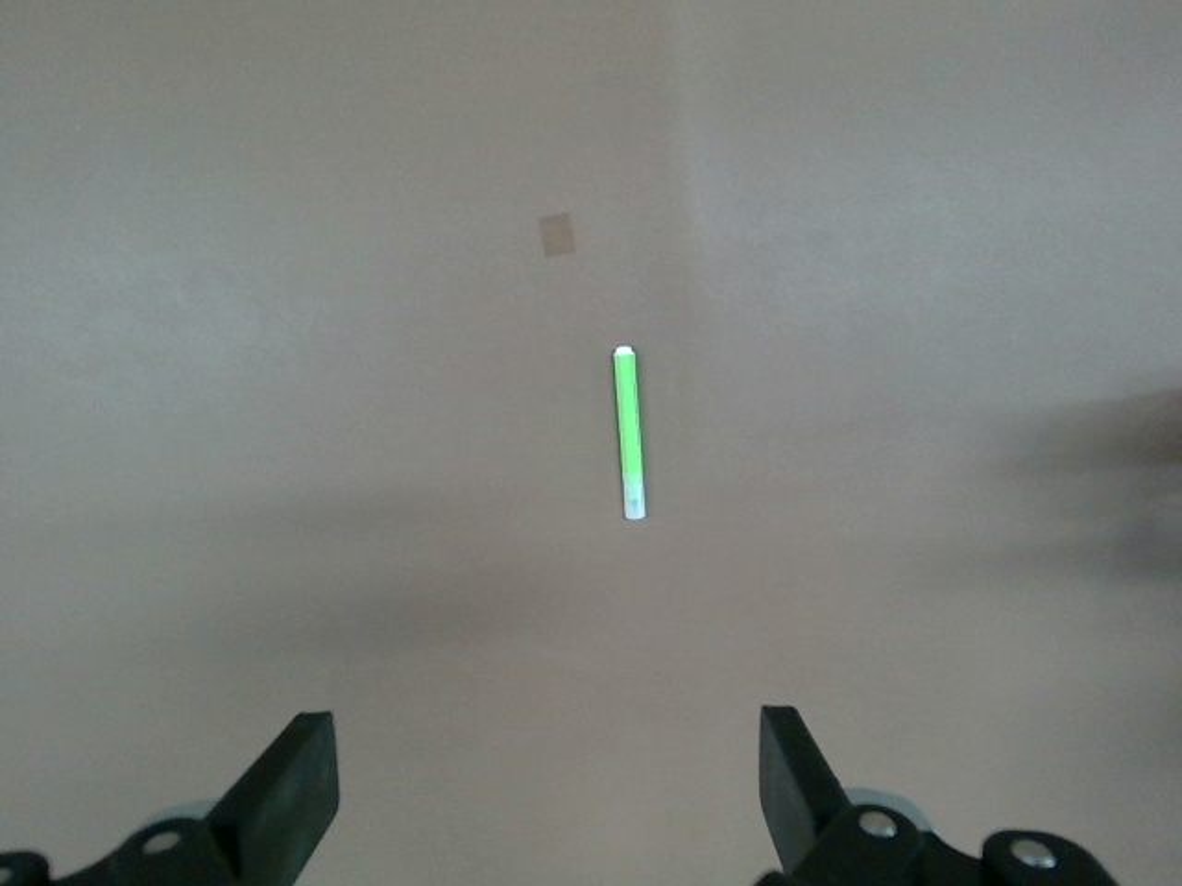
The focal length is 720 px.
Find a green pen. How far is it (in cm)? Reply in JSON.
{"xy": [628, 434], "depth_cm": 55.2}
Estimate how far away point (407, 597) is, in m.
0.576
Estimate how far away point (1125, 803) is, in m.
0.582
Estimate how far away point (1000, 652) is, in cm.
57.0
